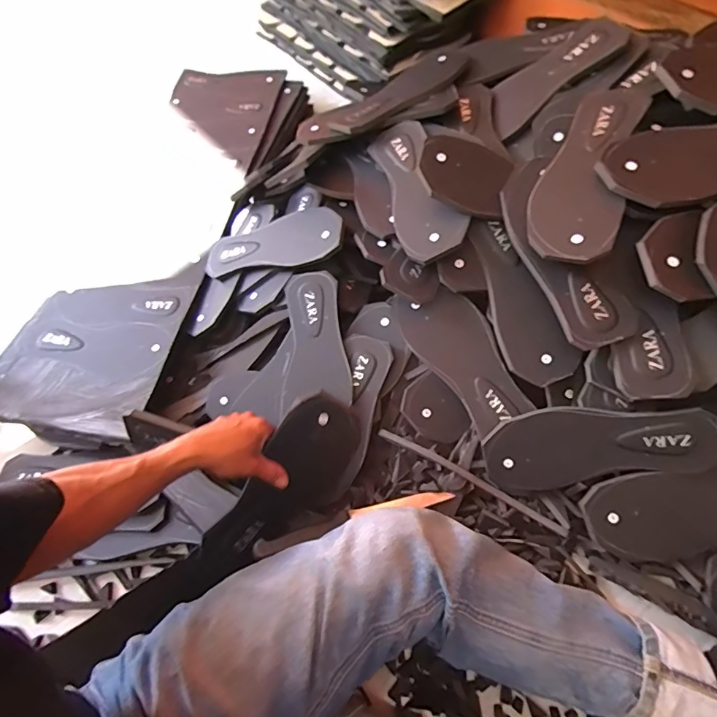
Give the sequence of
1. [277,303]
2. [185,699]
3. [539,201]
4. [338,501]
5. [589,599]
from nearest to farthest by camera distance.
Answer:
[185,699], [589,599], [539,201], [338,501], [277,303]

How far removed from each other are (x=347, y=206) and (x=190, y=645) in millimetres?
595

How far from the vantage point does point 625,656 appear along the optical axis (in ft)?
1.519

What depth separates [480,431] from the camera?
0.605m

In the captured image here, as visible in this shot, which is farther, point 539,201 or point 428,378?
point 428,378

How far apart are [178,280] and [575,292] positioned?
1.944 feet

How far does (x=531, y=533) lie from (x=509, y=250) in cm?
36.3

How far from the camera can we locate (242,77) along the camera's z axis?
1.008m

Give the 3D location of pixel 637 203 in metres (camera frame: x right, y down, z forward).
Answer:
(0.308, -0.173, 0.506)

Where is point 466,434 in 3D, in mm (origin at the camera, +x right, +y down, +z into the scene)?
(144, 102, 618)

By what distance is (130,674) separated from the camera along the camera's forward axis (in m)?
0.438

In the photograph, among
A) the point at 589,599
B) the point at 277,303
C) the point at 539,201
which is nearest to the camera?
the point at 589,599

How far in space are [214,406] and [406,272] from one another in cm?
34.4

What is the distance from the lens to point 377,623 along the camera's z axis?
412 mm

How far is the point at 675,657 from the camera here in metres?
0.467

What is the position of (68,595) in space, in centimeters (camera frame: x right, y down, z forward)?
(-38.8, 31.6, 60.8)

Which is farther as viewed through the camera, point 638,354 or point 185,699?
point 638,354

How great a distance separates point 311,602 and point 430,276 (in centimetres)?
40.6

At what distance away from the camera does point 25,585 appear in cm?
60.2

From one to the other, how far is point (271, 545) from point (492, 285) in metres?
0.428

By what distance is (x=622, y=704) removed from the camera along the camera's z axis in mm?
450

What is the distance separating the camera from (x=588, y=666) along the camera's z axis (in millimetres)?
443

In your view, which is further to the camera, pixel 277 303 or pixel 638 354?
pixel 277 303
